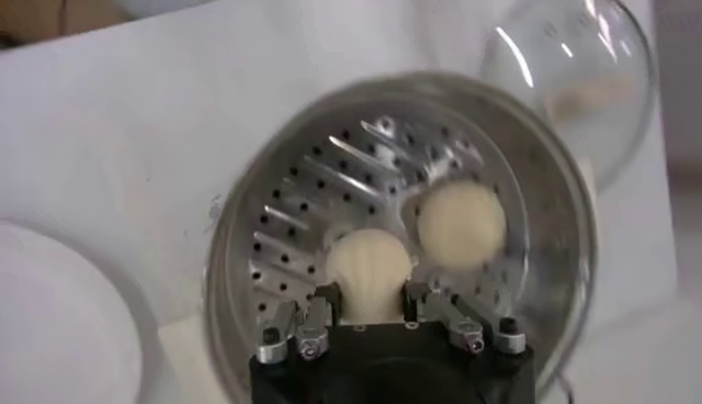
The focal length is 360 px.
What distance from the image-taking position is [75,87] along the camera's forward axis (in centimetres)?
37.5

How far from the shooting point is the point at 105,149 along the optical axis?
393 mm

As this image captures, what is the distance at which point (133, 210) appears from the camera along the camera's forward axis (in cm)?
41.1

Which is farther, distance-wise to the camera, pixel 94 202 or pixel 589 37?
pixel 589 37

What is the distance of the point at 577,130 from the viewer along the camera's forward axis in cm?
51.3

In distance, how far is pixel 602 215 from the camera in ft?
1.794

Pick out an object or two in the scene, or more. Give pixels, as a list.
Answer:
- cream-white baozi (369, 269)

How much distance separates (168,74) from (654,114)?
0.674 metres

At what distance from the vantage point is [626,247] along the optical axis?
1.857 feet

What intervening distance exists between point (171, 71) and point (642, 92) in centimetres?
64.1

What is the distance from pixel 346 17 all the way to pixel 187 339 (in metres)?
0.378

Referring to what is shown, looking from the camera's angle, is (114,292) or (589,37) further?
(589,37)

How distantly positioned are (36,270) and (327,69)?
1.290 ft

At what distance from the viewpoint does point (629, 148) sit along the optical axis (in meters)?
0.541

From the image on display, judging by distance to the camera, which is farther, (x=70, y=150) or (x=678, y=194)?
(x=678, y=194)

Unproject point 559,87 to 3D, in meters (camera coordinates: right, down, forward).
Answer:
(0.278, -0.161, 0.490)

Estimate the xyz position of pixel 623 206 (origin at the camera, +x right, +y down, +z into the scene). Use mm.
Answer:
(413, 1, 554)

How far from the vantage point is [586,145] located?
52.3 centimetres
